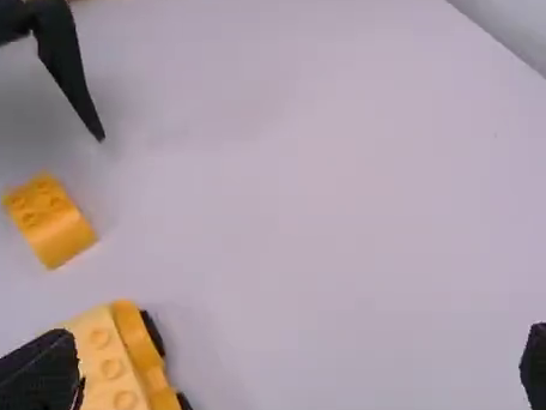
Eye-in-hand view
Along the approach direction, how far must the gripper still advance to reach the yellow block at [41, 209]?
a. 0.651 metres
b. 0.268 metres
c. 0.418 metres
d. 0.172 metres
d
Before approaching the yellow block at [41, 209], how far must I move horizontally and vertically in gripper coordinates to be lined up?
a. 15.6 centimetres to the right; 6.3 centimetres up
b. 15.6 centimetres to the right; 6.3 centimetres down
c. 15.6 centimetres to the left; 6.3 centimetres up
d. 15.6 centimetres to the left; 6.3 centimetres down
d
